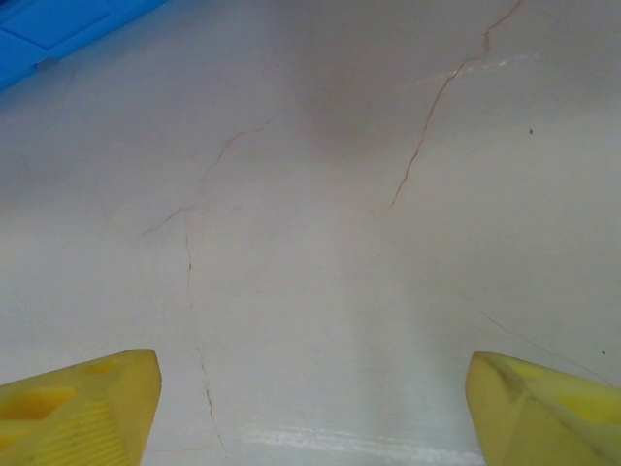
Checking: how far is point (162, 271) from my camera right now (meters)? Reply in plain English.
The estimated depth of point (162, 271) from the camera is 0.233 m.
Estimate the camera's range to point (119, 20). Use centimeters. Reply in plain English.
In this image, the depth of point (119, 20) is roughly 23.6 cm.
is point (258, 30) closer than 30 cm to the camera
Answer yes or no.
yes
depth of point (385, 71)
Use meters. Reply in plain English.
In this image, the depth of point (385, 71) is roughly 0.184 m.
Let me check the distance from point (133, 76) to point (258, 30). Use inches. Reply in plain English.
The distance of point (133, 76) from point (258, 30) is about 4.0 in.
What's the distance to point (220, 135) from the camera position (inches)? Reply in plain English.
From where the picture was taken, point (220, 135) is about 8.8 in away.
